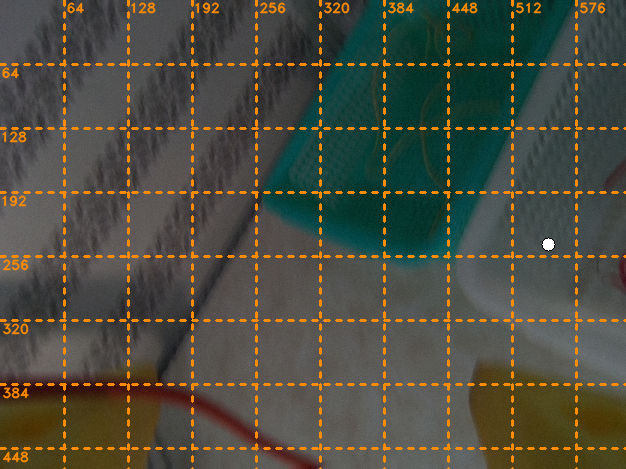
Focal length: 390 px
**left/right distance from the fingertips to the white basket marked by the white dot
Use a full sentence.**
The left/right gap between the gripper fingers and the white basket marked by the white dot measures 18.7 centimeters right.

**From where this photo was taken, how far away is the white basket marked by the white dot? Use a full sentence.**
The depth of the white basket marked by the white dot is 30.4 centimeters.

